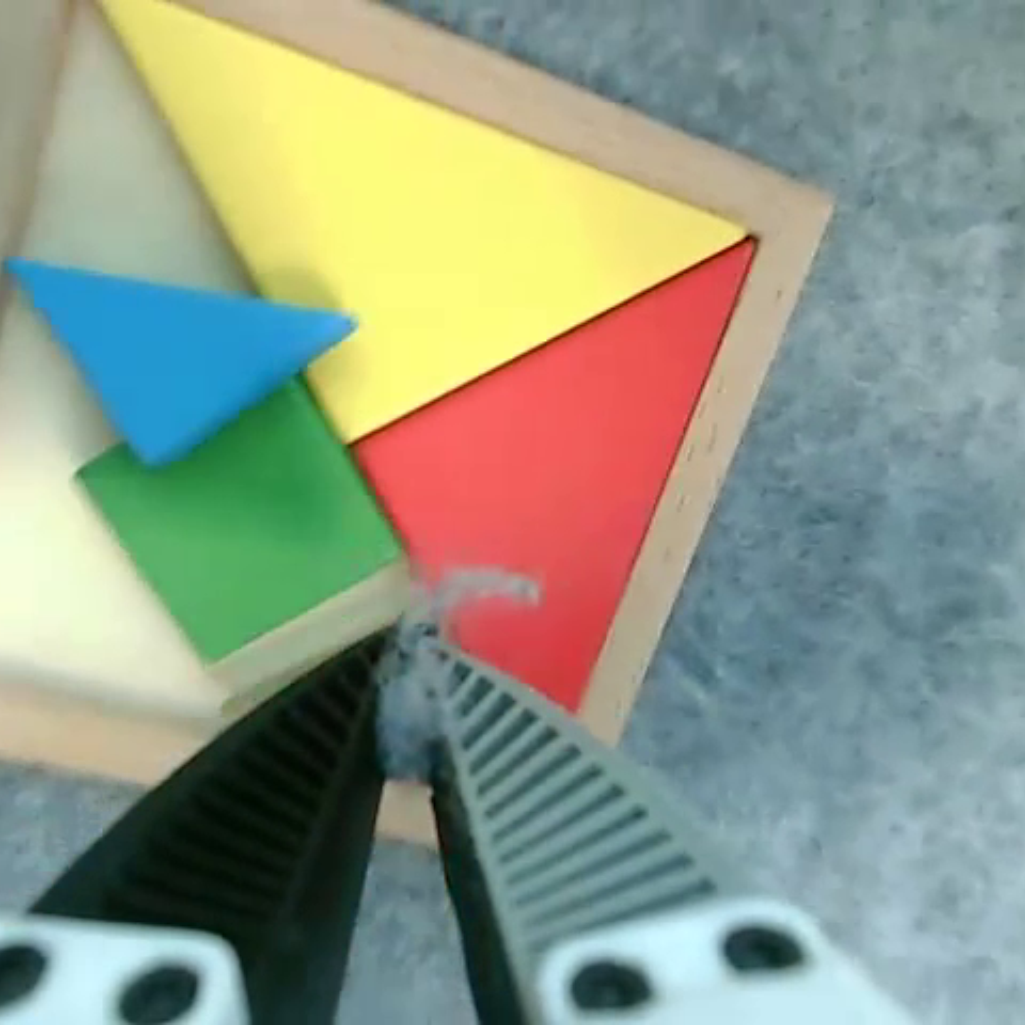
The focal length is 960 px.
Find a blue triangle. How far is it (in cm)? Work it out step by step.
Position in the image: (169, 353)
Opposite edges: (153, 463), (183, 284)
Apparent size = sqrt((183 - 153)**2 + (463 - 284)**2) = 181 px
True size ~ 2.5 cm
Distance from the camera = focal length * true size / apparent size = 960 * 2.5 / 181 = 13.3 cm
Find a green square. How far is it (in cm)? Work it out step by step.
Position in the image: (242, 524)
Opposite edges: (137, 571), (346, 452)
Apparent size = sqrt((346 - 137)**2 + (571 - 452)**2) = 241 px
True size ~ 3.6 cm
Distance from the camera = focal length * true size / apparent size = 960 * 3.6 / 241 = 14.3 cm
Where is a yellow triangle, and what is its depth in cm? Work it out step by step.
Position in the image: (426, 214)
Opposite edges: (316, 395), (430, 103)
Apparent size = sqrt((430 - 316)**2 + (395 - 103)**2) = 313 px
True size ~ 4.4 cm
Distance from the camera = focal length * true size / apparent size = 960 * 4.4 / 313 = 13.5 cm
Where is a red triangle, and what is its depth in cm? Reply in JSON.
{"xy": [562, 515], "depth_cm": 15.3}
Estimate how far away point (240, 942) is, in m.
0.08
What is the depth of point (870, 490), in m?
0.17
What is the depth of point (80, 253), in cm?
13.8
